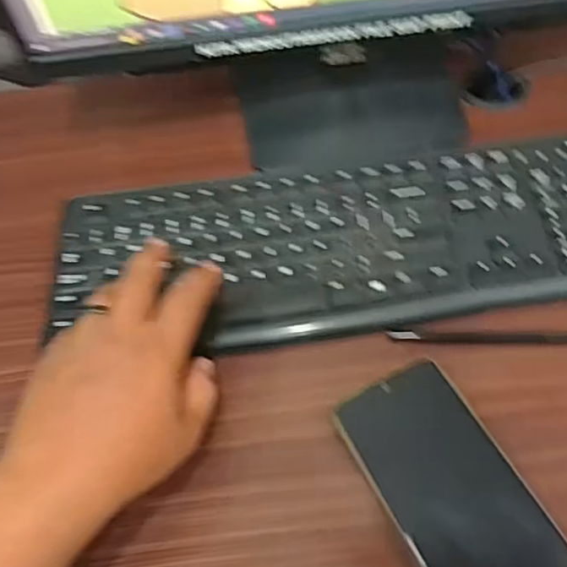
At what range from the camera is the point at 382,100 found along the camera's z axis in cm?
51.9

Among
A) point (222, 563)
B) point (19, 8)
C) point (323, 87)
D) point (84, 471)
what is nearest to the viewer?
point (84, 471)

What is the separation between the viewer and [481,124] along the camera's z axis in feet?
1.715

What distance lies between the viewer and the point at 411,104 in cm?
51.4

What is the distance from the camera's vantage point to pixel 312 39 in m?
0.483

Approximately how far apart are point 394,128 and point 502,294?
0.592 feet

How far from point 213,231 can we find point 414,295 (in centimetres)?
15.6

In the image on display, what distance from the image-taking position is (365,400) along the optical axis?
0.370 m

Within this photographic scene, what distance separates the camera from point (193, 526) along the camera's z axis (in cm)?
35.5

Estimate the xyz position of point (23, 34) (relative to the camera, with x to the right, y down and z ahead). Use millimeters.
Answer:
(-188, -181, 465)

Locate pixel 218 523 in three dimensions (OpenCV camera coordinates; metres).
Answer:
(-0.038, 0.142, 0.356)

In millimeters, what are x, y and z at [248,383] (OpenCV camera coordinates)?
(-22, 67, 403)

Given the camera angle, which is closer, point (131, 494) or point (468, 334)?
point (131, 494)

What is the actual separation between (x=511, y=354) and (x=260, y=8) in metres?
0.313

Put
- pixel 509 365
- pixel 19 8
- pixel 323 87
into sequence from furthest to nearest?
pixel 323 87 > pixel 19 8 > pixel 509 365

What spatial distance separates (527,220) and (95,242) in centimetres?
31.9

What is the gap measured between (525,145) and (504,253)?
0.112 m

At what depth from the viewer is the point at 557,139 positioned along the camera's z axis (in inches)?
18.48

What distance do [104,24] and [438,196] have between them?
27.7 cm

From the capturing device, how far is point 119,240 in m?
0.461

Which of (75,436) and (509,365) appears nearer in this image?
(75,436)

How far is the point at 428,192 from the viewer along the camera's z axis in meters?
0.453

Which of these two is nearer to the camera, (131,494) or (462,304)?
(131,494)
